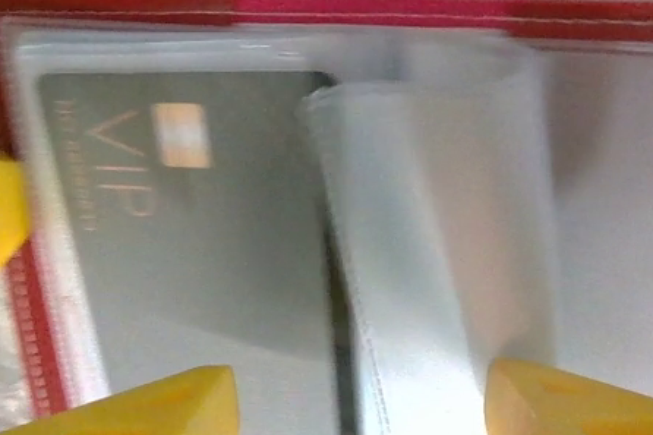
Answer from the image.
Question: Say whether the arm needs to shift left or right to align with the greyish credit card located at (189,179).
Answer: left

Question: how far do I still have to push forward to be even with the greyish credit card
Measure in cm.
Answer: 2

Question: In the gripper's own coordinates, how far up or down is the greyish credit card from its approach axis in cm?
Answer: up by 3

